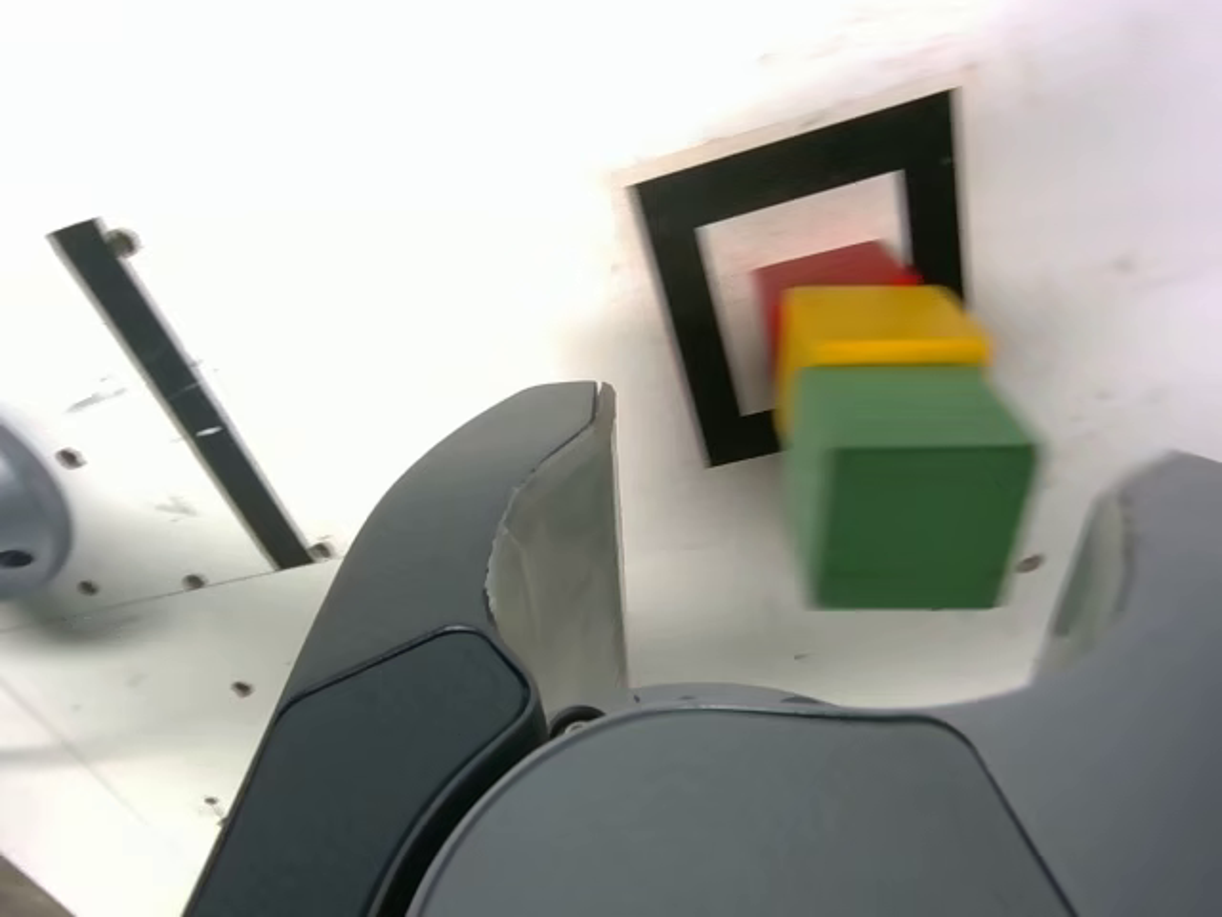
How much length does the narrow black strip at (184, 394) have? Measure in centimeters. Maybe 15 centimeters.
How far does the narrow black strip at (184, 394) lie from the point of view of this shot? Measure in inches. It's 11 inches away.
